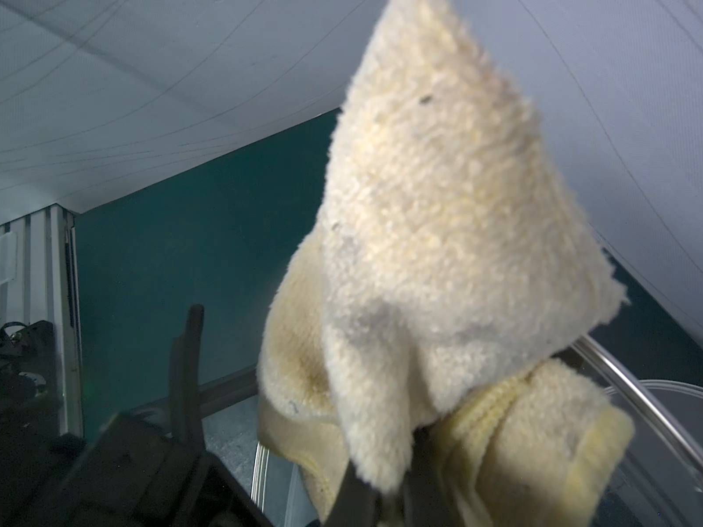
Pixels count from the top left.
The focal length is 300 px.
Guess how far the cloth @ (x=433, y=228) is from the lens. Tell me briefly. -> Close to 0.058 m.
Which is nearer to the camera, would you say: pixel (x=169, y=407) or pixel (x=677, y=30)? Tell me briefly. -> I'd say pixel (x=169, y=407).
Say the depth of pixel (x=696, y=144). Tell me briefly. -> Roughly 0.280 m from the viewpoint.
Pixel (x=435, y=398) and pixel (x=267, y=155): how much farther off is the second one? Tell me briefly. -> I'd say 0.514 m.
